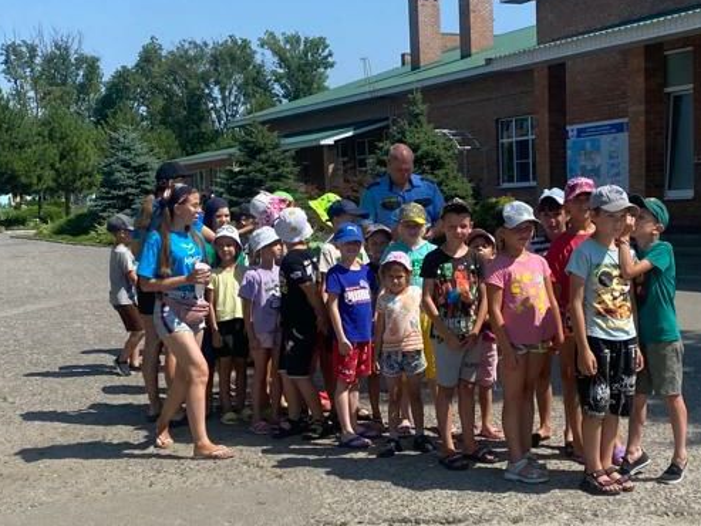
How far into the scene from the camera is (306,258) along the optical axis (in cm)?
583

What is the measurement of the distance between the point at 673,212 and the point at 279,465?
13337 mm

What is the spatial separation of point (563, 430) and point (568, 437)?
0.54m

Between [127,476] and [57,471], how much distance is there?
533mm

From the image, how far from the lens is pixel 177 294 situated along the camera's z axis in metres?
5.53

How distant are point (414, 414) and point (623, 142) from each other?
13.9 metres

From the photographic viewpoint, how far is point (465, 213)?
5131 millimetres

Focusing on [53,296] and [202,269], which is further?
[53,296]

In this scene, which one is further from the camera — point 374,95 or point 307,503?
point 374,95

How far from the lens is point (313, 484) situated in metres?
5.12

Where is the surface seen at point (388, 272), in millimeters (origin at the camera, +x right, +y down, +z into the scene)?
(245, 58, 5466)

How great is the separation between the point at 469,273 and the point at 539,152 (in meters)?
14.2

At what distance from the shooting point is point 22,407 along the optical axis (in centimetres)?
743

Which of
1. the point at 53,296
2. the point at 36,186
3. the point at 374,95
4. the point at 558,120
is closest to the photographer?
the point at 53,296

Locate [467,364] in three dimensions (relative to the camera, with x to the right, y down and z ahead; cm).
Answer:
(70, 61, 517)

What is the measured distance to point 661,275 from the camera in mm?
4656

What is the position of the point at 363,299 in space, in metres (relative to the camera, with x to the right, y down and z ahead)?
(0.09, 0.24, 5.65)

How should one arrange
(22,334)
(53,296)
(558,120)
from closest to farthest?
(22,334) → (53,296) → (558,120)

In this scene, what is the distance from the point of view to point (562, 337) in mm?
4872

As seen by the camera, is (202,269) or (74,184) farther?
(74,184)

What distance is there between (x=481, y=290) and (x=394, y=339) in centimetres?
73

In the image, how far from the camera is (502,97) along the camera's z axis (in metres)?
23.5

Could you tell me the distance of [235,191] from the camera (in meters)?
25.9
